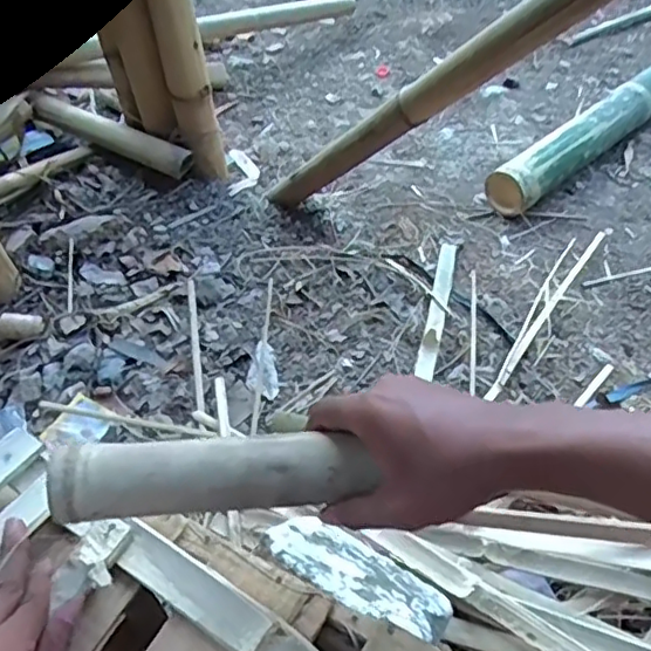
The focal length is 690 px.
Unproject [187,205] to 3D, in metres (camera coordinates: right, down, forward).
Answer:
(-0.261, -0.228, 1.311)

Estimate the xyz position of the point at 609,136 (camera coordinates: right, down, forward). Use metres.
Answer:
(0.552, -0.367, 1.342)

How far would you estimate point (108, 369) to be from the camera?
3.465 ft

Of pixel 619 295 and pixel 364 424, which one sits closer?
pixel 364 424

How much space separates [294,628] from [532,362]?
0.70m

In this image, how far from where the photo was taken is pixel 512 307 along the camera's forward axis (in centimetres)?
112.6

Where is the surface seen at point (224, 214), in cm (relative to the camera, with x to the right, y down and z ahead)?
(-19.0, -20.7, 129.4)

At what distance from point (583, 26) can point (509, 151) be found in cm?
67.6

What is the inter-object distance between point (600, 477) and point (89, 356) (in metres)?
0.88

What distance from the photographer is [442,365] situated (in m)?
1.05

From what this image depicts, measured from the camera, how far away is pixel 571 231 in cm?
125.6

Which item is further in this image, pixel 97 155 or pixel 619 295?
pixel 97 155

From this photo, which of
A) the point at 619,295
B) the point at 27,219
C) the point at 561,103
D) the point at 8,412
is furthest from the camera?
the point at 561,103

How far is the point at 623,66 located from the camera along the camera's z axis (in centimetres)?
168.0

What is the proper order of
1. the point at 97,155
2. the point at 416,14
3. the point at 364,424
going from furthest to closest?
the point at 416,14, the point at 97,155, the point at 364,424

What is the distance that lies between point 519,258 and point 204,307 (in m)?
0.55

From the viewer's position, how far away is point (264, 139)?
60.19 inches

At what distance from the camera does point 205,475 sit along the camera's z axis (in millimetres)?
414

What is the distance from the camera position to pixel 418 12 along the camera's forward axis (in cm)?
193.2

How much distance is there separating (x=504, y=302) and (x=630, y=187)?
0.43 m

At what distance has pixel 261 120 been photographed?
160.3 cm

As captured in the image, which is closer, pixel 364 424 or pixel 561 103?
pixel 364 424

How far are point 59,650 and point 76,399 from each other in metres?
0.64
